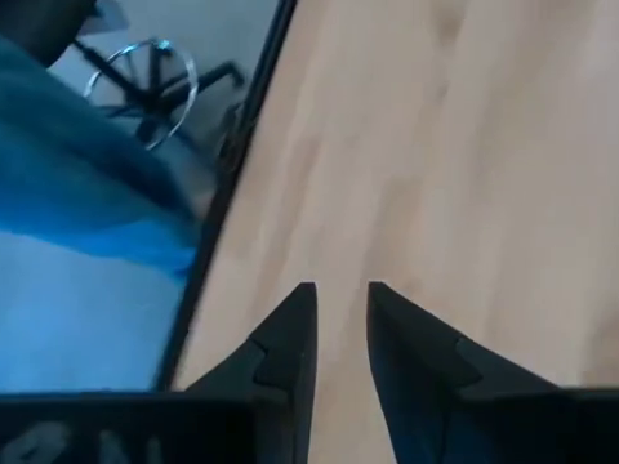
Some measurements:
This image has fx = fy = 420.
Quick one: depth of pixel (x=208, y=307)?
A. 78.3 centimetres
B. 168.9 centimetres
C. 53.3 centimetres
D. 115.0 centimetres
C
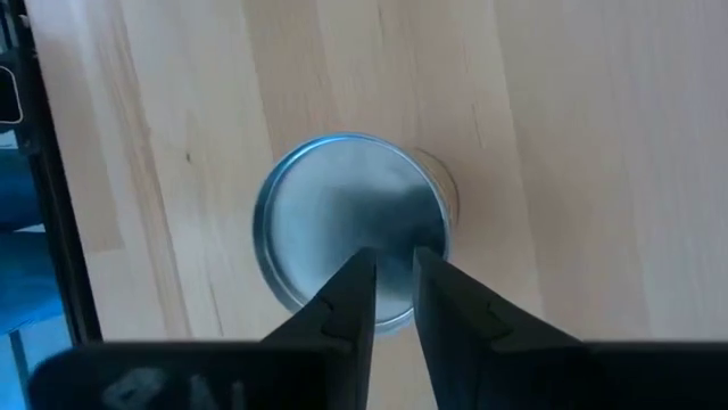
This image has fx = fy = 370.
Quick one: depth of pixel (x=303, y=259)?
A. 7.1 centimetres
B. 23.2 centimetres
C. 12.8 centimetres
C
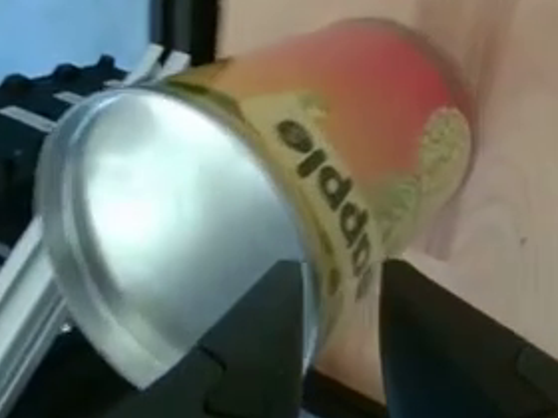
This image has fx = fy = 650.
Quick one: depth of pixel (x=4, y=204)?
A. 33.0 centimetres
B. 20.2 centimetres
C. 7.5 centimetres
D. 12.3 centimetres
A
